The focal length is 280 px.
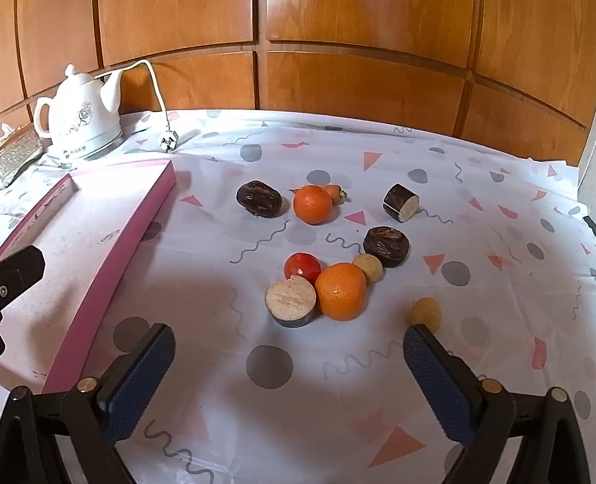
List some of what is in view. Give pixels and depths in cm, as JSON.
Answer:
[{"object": "red tomato", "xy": [302, 268], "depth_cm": 21.1}]

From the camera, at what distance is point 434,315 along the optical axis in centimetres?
18.3

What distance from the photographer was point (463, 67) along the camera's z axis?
1.214ft

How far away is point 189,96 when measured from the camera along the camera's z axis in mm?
481

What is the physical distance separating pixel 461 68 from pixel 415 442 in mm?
545

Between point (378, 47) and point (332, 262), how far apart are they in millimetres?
391

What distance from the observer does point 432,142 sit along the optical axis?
1.471 ft

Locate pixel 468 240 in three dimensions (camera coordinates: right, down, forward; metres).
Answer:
(0.193, -0.002, 0.277)

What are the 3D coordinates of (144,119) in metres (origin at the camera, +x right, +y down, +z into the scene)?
(-0.310, -0.249, 0.474)

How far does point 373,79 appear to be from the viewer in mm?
425

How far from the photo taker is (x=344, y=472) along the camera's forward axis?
11.6 cm

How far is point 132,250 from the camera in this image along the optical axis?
0.741ft

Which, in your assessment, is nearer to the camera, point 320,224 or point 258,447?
point 258,447

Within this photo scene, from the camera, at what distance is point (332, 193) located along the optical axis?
303 mm

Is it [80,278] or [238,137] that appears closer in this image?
[80,278]

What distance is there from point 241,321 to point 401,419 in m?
0.128

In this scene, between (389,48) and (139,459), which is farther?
(389,48)

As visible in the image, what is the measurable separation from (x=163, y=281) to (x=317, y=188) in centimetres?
16.7
